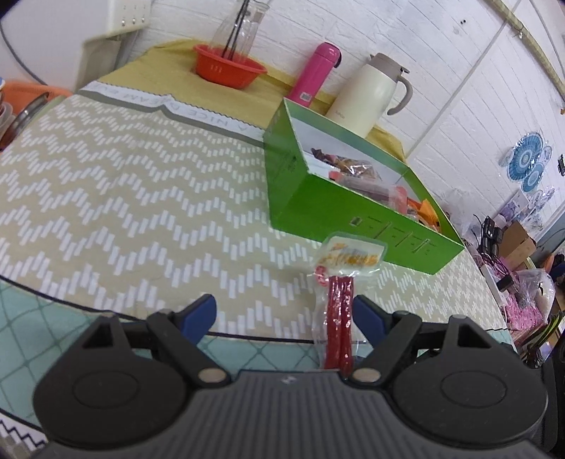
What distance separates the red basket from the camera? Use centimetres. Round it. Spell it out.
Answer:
Forty-five centimetres.
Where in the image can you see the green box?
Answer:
318,208
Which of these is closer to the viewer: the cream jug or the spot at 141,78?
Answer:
The spot at 141,78.
